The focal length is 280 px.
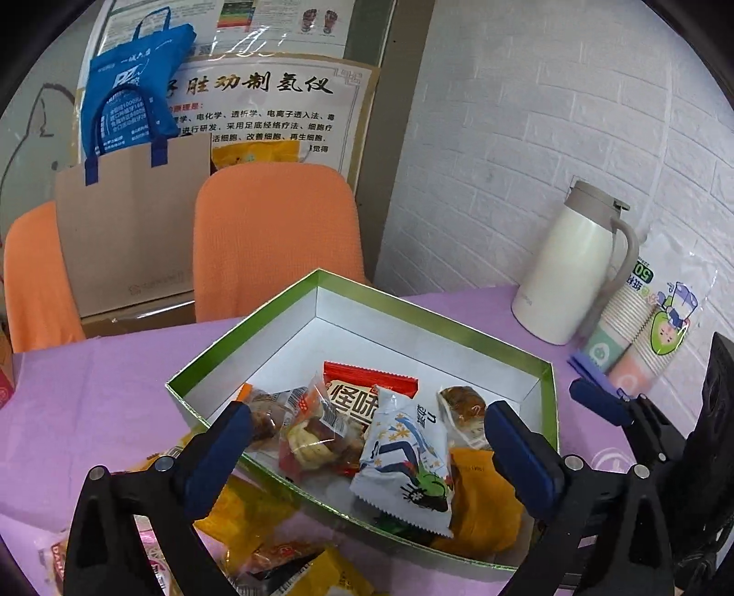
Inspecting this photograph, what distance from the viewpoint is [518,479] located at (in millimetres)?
75

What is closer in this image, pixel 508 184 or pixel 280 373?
pixel 280 373

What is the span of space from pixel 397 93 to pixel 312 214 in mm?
568

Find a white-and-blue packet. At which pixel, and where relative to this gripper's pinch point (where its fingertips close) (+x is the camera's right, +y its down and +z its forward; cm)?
(404, 463), offset (2.0, 4.4, 1.3)

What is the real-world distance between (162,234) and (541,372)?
2.392 ft

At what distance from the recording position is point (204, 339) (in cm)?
28.4

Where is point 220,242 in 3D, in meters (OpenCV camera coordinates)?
(-0.284, -0.154, 0.476)

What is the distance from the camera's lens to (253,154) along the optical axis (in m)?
0.667

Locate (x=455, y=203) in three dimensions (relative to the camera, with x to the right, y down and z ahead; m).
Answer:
(0.228, -0.312, 0.674)

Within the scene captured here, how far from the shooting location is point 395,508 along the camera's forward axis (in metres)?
0.134

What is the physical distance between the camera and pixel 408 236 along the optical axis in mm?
891

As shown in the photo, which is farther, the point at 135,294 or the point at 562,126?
the point at 135,294

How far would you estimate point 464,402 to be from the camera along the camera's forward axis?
252mm

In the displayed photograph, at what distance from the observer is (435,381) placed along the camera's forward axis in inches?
11.76

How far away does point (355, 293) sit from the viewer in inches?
12.02

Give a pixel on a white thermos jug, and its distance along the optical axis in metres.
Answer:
[569,271], 0.332 metres

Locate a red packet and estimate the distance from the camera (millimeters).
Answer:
(367, 381), 230 millimeters

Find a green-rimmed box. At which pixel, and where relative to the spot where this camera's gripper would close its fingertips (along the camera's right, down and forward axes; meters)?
[411, 309], offset (0.044, -0.048, 0.155)

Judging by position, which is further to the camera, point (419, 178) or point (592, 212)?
point (419, 178)

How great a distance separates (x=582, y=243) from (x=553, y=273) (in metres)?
0.068

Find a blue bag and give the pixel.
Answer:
(133,92)

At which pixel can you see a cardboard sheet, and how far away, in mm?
[133, 229], 440 mm

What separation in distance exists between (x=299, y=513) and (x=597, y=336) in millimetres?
441
